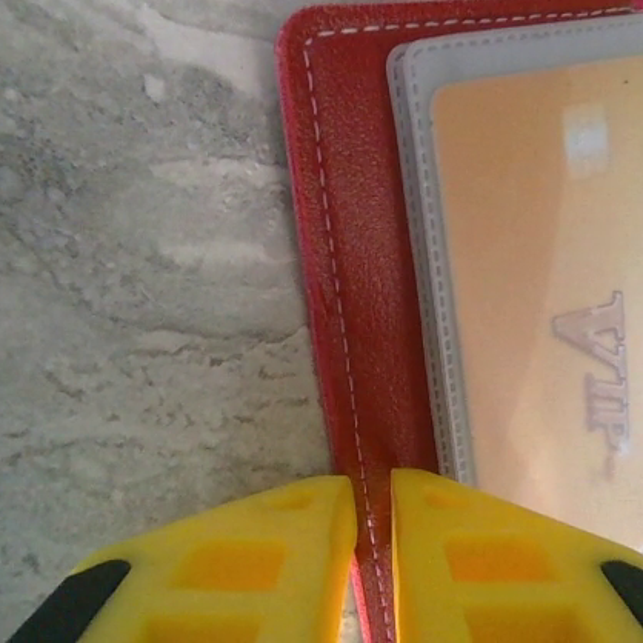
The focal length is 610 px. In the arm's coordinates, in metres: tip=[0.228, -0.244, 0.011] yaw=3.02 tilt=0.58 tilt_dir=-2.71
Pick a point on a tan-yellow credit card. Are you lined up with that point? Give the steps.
Tan-yellow credit card: pixel (571, 166)
Spot straight below the gripper: (360, 498)
Offset right in the image ≈ 0.027 m
Offset up in the image ≈ 0.051 m
Image right, in the arm's axes = (cos(yaw), sin(yaw)) = (cos(3.02), sin(3.02)) = (-0.993, 0.121)
Image up, in the arm's axes = (-sin(yaw), cos(yaw)) = (-0.121, -0.993)
Move = offset right * image right + offset up * image up = 0.027 * (-0.993, 0.121) + 0.051 * (-0.121, -0.993) = (-0.033, -0.047) m
New position = tip + move = (0.228, -0.244) + (-0.033, -0.047) = (0.195, -0.291) m
Distance to move = sqrt((-0.033)^2 + (-0.047)^2) = 0.057 m
Lined up (within 0.02 m)? 0.057 >= 0.02, so no
